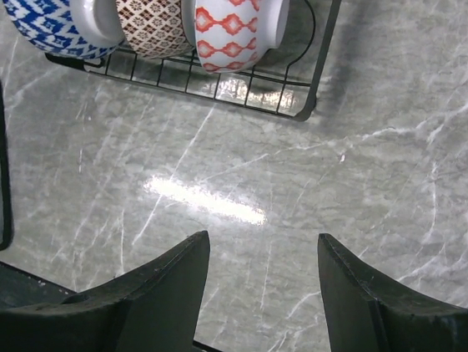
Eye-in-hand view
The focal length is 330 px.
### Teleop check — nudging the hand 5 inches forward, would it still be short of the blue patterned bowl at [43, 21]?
Yes

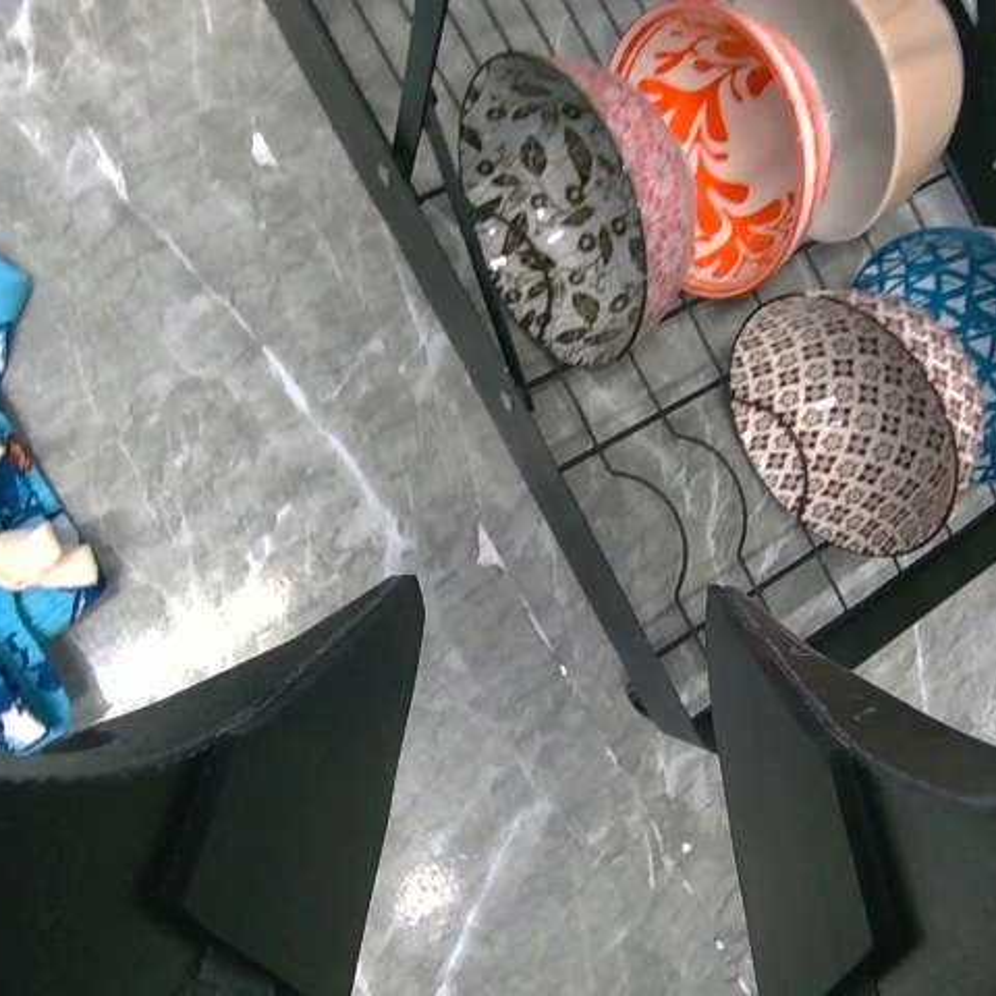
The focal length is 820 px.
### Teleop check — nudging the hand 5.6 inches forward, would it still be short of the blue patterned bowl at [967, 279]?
Yes

